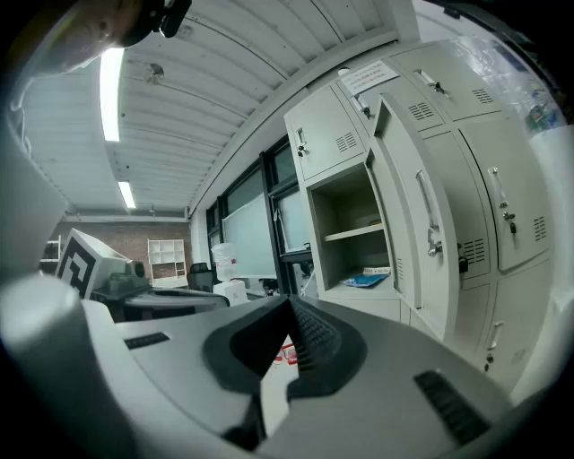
The vector from the point at (253, 275) to the packet at (369, 280) has a length of 6.5 ft.
The camera is separated from the packet at (369, 280) by 1.4 ft.
Comparing the point at (287, 165) and the point at (310, 139), the smaller distance from the camera belongs to the point at (310, 139).
Of the point at (253, 275) and the point at (205, 191), the camera is farther from the point at (205, 191).
The image puts the point at (203, 191) at a depth of 9.0 ft.
The estimated depth of the point at (220, 151) from the camera is 6.8 ft.
